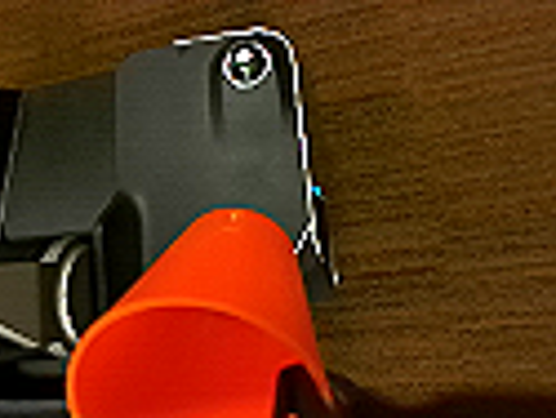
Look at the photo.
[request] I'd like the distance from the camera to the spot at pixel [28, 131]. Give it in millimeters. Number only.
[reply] 556
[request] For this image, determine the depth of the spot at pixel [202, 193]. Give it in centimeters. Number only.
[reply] 45.2
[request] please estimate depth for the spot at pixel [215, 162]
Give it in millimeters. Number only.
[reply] 458
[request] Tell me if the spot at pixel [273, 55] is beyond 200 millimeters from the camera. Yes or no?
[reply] yes
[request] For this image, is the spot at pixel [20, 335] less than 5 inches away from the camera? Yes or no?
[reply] no
